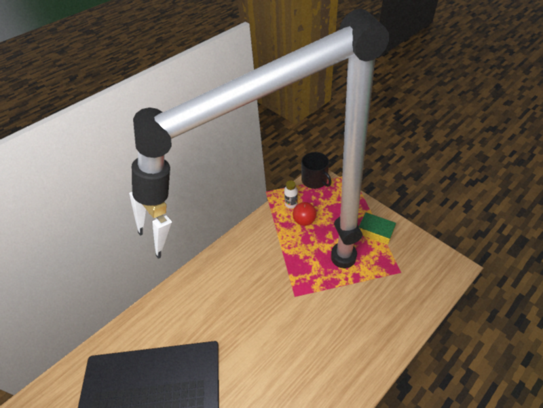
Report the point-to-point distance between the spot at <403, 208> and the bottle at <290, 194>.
1.36 meters

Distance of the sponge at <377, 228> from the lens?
1.13 meters

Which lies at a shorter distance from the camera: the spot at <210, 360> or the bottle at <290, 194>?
the spot at <210, 360>

